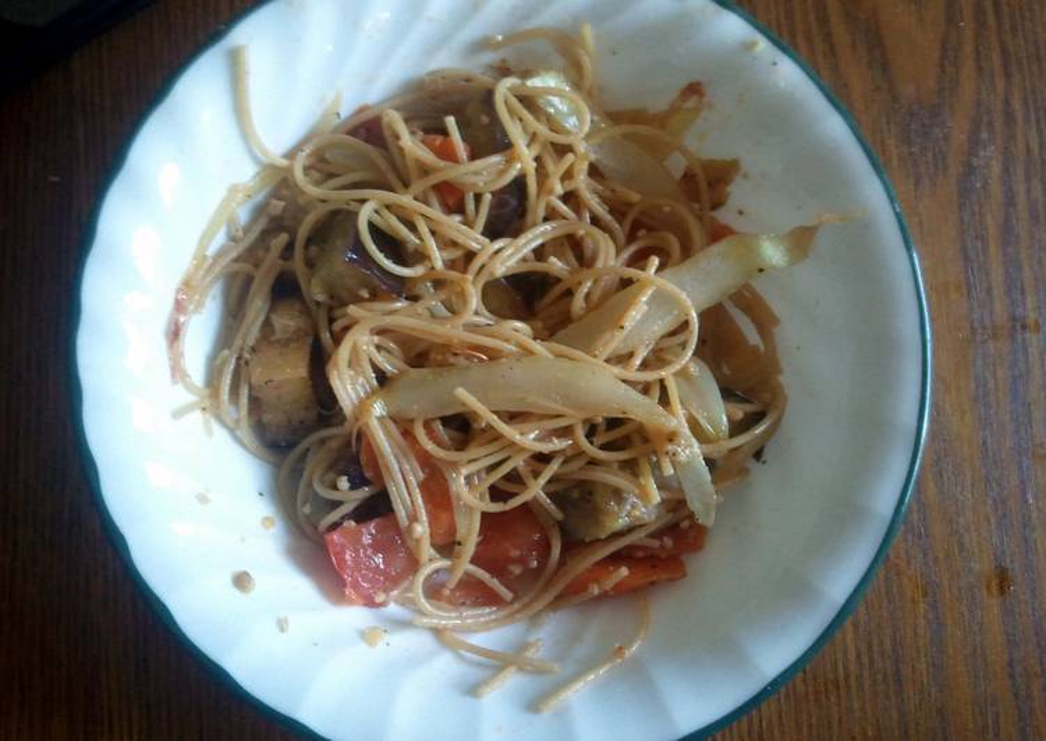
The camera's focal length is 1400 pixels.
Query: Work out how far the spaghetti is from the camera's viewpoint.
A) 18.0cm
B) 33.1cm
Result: B
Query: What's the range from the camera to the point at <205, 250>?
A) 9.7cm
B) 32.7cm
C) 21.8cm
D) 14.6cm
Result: B
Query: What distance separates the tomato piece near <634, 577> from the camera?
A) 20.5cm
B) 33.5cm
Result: B
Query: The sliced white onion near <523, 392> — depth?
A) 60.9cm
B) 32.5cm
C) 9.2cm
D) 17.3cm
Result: B
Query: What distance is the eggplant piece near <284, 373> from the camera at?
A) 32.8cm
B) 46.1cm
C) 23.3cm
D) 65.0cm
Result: A
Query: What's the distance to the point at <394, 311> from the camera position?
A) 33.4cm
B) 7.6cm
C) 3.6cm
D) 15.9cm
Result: A
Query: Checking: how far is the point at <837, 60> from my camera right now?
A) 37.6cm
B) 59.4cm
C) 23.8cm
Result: A
